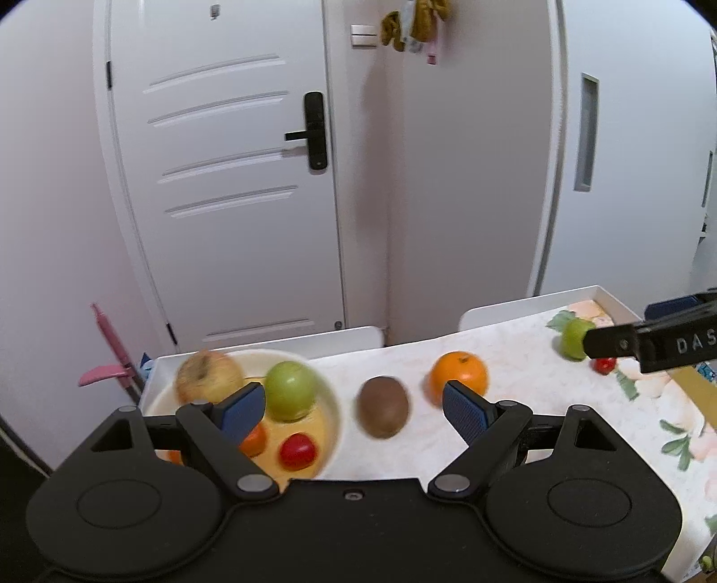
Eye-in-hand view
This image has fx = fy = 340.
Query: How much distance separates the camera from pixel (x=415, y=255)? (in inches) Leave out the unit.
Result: 41.5
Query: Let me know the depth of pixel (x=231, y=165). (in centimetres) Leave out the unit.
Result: 102.3
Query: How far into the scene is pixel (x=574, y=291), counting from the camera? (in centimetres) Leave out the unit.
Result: 44.2
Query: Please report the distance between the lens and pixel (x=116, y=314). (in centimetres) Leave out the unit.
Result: 95.3
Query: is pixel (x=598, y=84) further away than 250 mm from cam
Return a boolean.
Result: true
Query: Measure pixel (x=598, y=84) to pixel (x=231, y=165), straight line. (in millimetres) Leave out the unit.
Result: 1080
